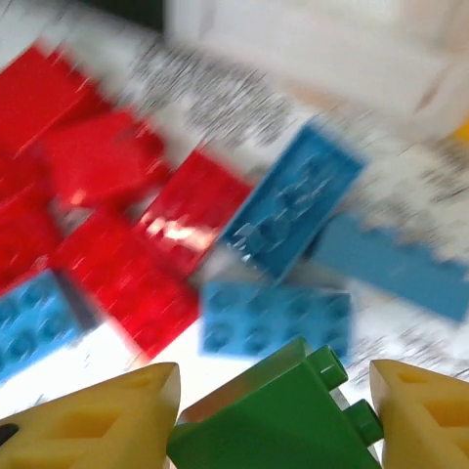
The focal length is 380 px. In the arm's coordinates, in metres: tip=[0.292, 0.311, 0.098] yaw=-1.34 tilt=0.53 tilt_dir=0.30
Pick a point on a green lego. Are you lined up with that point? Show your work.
Green lego: pixel (280, 431)
Where the gripper would land: (273, 379)
Error right in the image ~ 0.002 m
Error up in the image ~ -0.007 m
Image right, in the arm's axes = (cos(yaw), sin(yaw)) = (cos(-1.34), sin(-1.34)) = (0.229, -0.973)
Image up, in the arm's axes = (-sin(yaw), cos(yaw)) = (0.973, 0.229)
Move = error right * image right + error up * image up = 0.002 * (0.229, -0.973) + (-0.007) * (0.973, 0.229) = (-0.006, -0.004) m
Goal = tip + move = (0.292, 0.311) + (-0.006, -0.004) = (0.286, 0.307) m
Length of the move = sqrt((-0.006)**2 + (-0.004)**2) = 0.007 m
Lined up (within 0.02 m)? 0.007 < 0.02, so yes
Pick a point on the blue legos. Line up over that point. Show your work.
Blue legos: pixel (290, 200)
Where the gripper would land: (273, 379)
Error right in the image ~ 0.007 m
Error up in the image ~ 0.055 m
Image right, in the arm's axes = (cos(yaw), sin(yaw)) = (cos(-1.34), sin(-1.34)) = (0.229, -0.973)
Image up, in the arm's axes = (-sin(yaw), cos(yaw)) = (0.973, 0.229)
Move = error right * image right + error up * image up = 0.007 * (0.229, -0.973) + 0.055 * (0.973, 0.229) = (0.055, 0.006) m
Goal = tip + move = (0.292, 0.311) + (0.055, 0.006) = (0.347, 0.317) m
Length of the move = sqrt(0.055**2 + 0.006**2) = 0.055 m
Lined up to begin with (within 0.02 m)? 0.055 >= 0.02, so no
